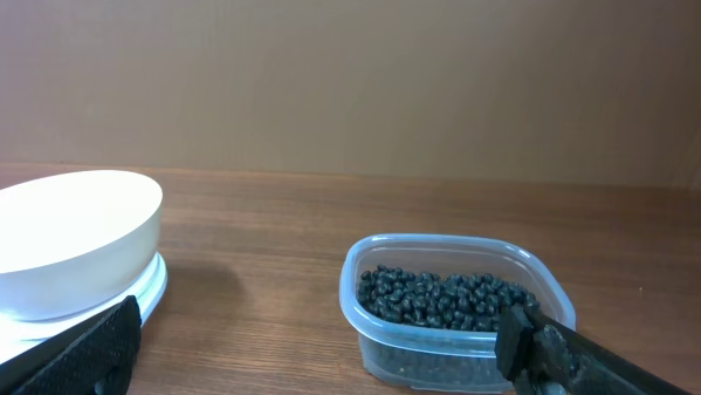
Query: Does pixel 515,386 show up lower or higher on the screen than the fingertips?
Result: lower
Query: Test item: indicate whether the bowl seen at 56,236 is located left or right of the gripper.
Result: left
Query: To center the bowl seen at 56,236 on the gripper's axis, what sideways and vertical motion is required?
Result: 269 millimetres to the left, 132 millimetres down
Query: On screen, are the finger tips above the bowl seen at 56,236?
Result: no
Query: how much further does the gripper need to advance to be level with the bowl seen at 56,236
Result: 245 millimetres
